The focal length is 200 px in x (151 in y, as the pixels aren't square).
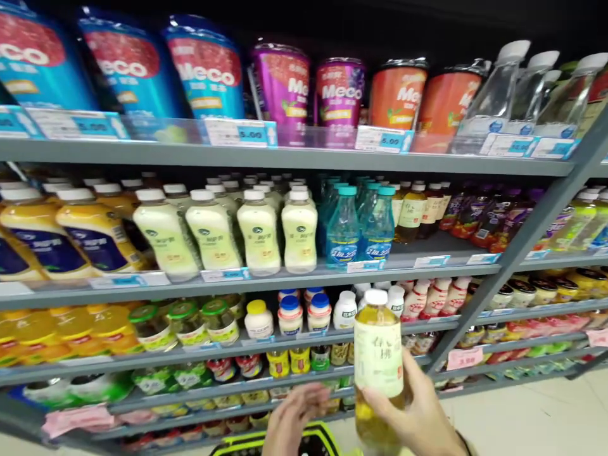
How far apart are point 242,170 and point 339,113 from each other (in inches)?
16.23

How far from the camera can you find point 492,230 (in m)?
0.469

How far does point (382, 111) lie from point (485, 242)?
512mm

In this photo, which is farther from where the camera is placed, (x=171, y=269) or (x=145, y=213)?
(x=171, y=269)

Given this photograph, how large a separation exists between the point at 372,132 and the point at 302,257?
0.952 feet

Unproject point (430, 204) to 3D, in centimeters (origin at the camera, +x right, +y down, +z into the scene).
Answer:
(33.3, -8.2, 48.5)

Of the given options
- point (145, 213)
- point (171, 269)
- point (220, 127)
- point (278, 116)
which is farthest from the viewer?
point (171, 269)

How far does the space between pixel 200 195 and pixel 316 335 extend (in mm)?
524

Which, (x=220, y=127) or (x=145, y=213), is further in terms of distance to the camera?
(x=145, y=213)

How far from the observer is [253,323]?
0.521m

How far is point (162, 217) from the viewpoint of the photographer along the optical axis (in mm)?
346

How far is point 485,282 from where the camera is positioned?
18.45 inches

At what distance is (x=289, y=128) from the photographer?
11.59 inches

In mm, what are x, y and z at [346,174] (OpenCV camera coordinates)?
(125, -201, 562)

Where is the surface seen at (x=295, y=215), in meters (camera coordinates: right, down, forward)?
(-0.012, -0.027, 0.339)

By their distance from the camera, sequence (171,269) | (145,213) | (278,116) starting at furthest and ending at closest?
(171,269)
(145,213)
(278,116)

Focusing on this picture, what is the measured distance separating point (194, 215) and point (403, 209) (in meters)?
0.439

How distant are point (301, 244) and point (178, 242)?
204 millimetres

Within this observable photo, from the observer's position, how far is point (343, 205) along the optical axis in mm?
346

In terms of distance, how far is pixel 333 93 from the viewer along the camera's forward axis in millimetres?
271

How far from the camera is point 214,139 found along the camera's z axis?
0.863 ft

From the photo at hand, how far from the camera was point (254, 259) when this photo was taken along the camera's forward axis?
0.388 meters
